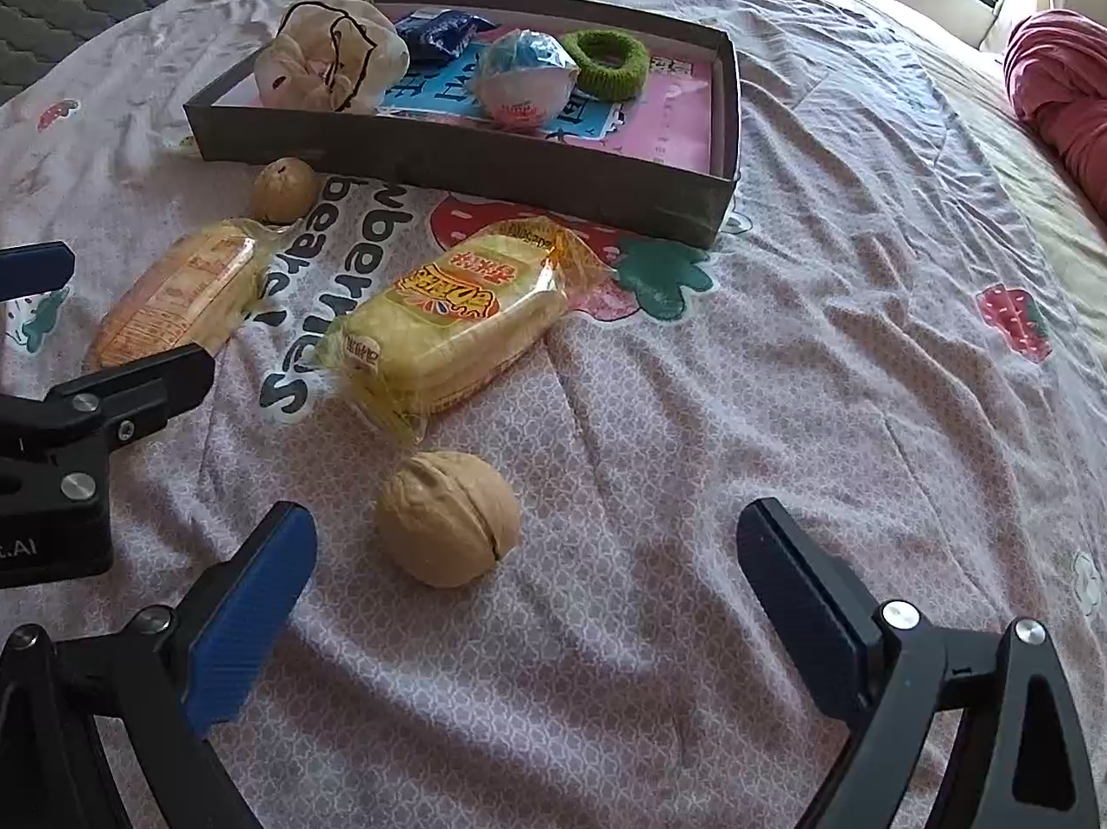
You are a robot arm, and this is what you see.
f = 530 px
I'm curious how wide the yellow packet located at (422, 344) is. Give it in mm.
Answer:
The yellow packet located at (422, 344): about 42 mm.
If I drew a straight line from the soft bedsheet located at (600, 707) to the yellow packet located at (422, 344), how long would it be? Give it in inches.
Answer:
It comes to 4.0 in.
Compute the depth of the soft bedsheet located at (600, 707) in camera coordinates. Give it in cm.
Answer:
I'd estimate 10.3 cm.
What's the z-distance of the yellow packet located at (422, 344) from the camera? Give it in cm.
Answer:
The camera is 13.6 cm from the yellow packet located at (422, 344).
